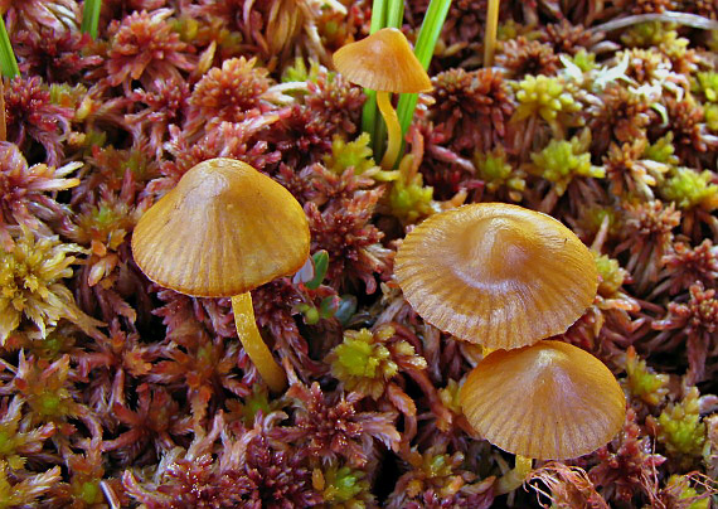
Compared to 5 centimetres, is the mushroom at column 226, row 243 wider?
no
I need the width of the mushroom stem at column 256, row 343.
about 0.3 centimetres
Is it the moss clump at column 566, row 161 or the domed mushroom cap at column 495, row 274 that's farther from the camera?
the moss clump
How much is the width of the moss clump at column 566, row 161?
about 1.1 centimetres
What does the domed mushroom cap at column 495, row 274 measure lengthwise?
about 2.7 centimetres
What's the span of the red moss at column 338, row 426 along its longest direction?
about 1.6 centimetres
